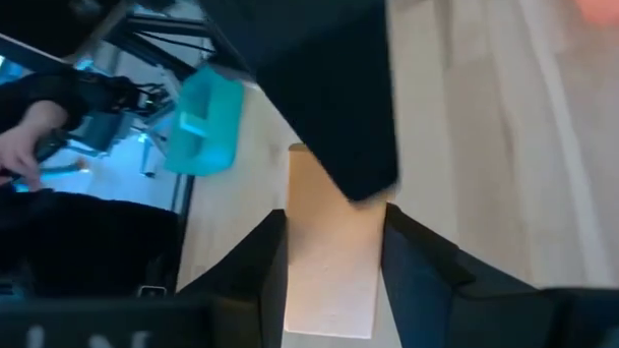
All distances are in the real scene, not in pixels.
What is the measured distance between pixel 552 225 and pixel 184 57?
67.3 centimetres

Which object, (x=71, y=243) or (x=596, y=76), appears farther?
(x=71, y=243)

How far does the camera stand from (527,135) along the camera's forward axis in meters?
0.285

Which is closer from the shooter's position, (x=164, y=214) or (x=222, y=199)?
(x=222, y=199)

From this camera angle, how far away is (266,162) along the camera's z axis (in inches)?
19.84

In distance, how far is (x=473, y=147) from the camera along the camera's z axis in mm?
312

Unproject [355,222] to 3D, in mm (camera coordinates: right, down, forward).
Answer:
(14, 15, 102)

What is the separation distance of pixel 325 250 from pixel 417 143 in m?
0.276

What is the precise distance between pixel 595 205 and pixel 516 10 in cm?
20.3

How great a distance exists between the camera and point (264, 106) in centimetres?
55.5

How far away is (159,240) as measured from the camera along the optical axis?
0.590m

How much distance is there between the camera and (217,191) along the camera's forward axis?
570mm

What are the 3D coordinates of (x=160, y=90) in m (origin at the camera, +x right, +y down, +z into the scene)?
(-0.390, -0.219, 0.842)

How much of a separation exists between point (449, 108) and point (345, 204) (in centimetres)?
28.4

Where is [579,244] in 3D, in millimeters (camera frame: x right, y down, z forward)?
(200, 52, 242)

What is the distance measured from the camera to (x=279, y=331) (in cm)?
8.2

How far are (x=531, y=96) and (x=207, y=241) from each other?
1.576ft

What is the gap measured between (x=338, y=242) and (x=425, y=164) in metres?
0.261

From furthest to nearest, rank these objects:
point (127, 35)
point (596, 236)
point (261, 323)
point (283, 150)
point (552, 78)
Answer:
1. point (127, 35)
2. point (283, 150)
3. point (552, 78)
4. point (596, 236)
5. point (261, 323)

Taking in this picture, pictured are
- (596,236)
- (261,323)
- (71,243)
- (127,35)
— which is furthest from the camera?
(127,35)

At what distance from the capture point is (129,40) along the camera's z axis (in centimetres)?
60.6

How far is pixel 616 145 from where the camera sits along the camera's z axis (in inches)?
9.65

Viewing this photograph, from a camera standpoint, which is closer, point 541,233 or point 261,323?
point 261,323
